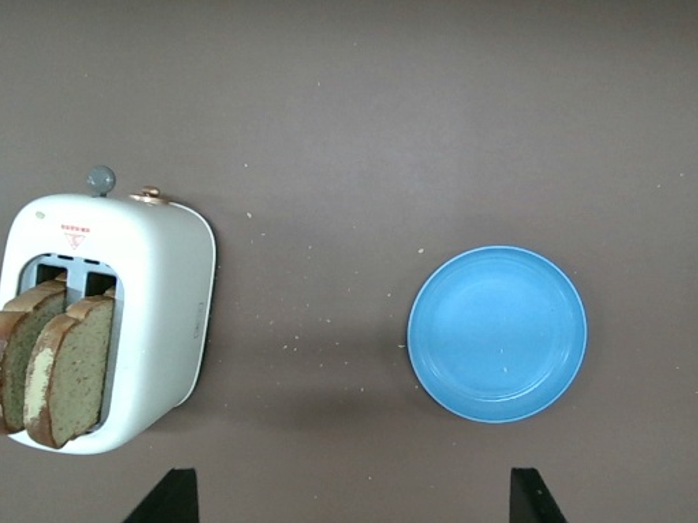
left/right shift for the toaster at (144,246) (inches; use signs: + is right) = -8
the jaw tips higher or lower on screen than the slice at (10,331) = lower
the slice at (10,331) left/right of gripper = left
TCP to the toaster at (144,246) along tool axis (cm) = 28
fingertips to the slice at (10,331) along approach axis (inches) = 8
